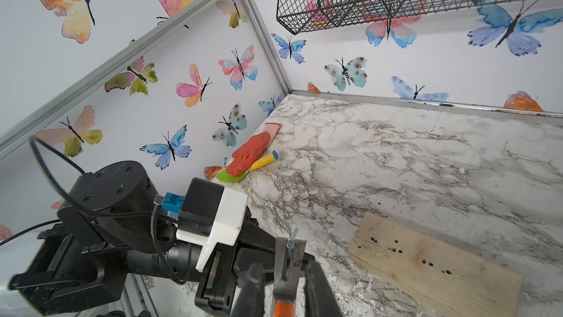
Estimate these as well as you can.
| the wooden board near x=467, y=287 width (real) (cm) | 8.6 |
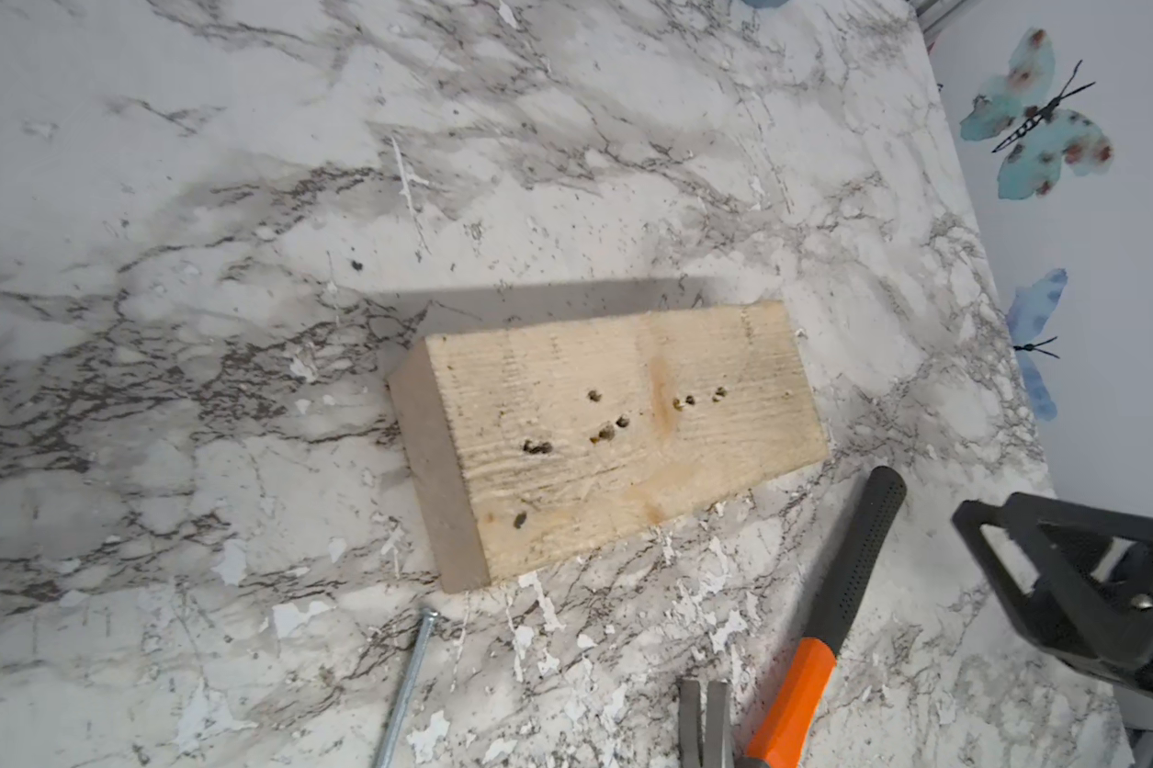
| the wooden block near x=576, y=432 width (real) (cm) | 7.8 |
